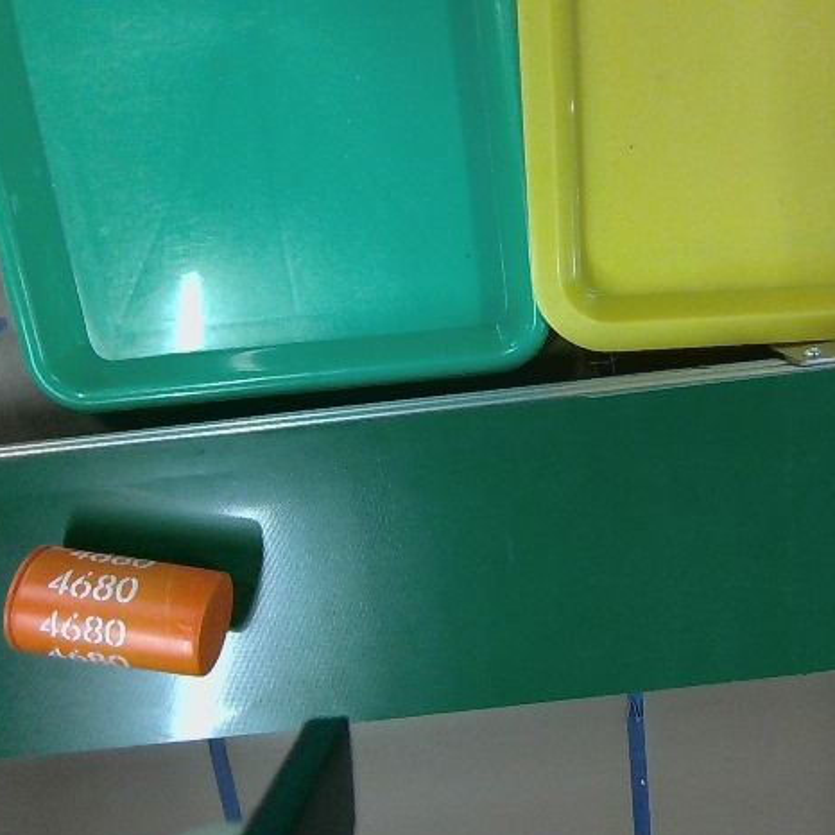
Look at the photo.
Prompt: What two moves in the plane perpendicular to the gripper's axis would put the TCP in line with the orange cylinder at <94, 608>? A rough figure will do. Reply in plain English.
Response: The alignment correction needed for the orange cylinder at <94, 608> in the tool frame is 20 cm left and 4 cm down.

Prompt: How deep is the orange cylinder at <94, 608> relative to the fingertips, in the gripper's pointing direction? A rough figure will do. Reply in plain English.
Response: The forward distance from the fingertips along the tool axis to the orange cylinder at <94, 608> is 19 cm.

